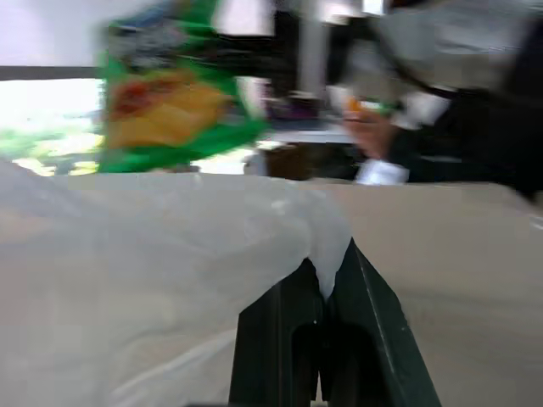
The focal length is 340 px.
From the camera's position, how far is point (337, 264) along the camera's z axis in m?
0.073

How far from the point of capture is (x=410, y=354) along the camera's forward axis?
59 millimetres

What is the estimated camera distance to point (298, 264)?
8.4 centimetres

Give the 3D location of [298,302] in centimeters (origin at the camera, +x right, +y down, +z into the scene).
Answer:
(0.5, 1.9, 6.5)

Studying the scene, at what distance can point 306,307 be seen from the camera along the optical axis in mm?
64

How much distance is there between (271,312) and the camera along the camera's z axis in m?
0.062

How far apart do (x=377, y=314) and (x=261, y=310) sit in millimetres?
22

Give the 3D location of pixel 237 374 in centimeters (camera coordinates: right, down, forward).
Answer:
(-0.6, 2.9, 5.7)

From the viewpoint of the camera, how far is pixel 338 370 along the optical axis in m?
0.066

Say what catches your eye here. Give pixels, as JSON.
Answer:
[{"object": "thin film", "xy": [170, 281]}]

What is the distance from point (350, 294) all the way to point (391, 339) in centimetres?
1.1

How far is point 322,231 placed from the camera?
0.075 metres

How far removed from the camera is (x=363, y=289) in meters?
0.067
